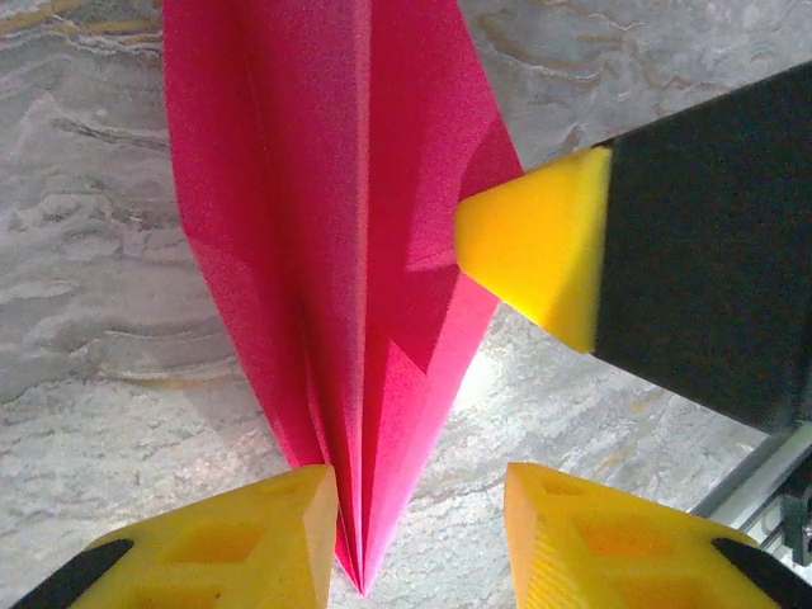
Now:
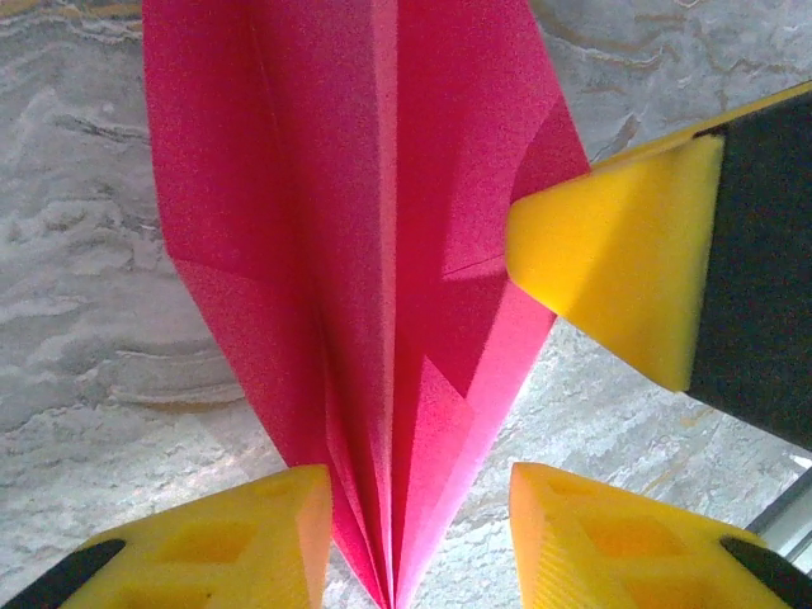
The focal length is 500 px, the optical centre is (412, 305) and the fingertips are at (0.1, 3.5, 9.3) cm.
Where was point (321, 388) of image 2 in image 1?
[302, 367]
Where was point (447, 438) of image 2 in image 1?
[409, 415]
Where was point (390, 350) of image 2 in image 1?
[362, 333]
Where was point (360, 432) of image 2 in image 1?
[335, 409]
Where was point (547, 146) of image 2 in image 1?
[488, 155]
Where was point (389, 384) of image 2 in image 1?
[360, 365]
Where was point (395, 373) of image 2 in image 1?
[365, 355]
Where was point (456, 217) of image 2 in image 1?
[417, 215]
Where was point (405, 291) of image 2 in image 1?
[374, 279]
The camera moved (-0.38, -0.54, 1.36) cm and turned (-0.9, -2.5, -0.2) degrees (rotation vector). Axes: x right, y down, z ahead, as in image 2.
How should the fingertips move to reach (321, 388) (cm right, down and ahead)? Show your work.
Match in image 1: (302, 367)
Lens distortion: small
Without the rotation = (302, 367) rotated by (0.9, 2.5, 0.2) degrees = (325, 358)
Parallax in y = 358 - 388 = -30 px
Pixels from centre = 358 - 305 = 53 px
Depth = (focal length * move down - pixels from centre * move ahead) / parallax = (500 * (-0.54) - 53 * 1.36) / (-30) = (-270 - 72.08) / (-30) = -342.08 / (-30) = 11.4 cm
Right of the camera = (x - centre x) * depth / focal length = (321 - 412) * 11.4 / 500 = -2.1 cm
Down from the camera = (y - centre y) * depth / focal length = (388 - 305) * 11.4 / 500 = 1.9 cm
From the fingertips = (right, down, depth) - fingertips = (-2.1, 1.9, 11.4) - (0.1, 3.5, 9.3) = (-2.2, -1.6, 2.1) cm
Would the fingertips close on that exact spot? no
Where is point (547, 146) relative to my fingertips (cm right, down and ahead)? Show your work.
Match in image 1: (488, 155)
Lens distortion: small
Without the rotation = (488, 155) rotated by (0.9, 2.5, 0.2) degrees = (511, 146)
Parallax in x = 511 - 547 = -36 px
Pixels from centre = 511 - 412 = 99 px
Depth = (focal length * move right - pixels from centre * move ahead) / parallax = (500 * (-0.38) - 99 * 1.36) / (-36) = (-190 - 134.64) / (-36) = -324.64 / (-36) = 9.0 cm
Right of the camera = (x - centre x) * depth / focal length = (547 - 412) * 9.0 / 500 = 2.4 cm
Down from the camera = (y - centre y) * depth / focal length = (146 - 305) * 9.0 / 500 = -2.9 cm
From the fingertips = (right, down, depth) - fingertips = (2.4, -2.9, 9.0) - (0.1, 3.5, 9.3) = (2.3, -6.4, -0.3) cm
Would the fingertips close on that exact spot? no
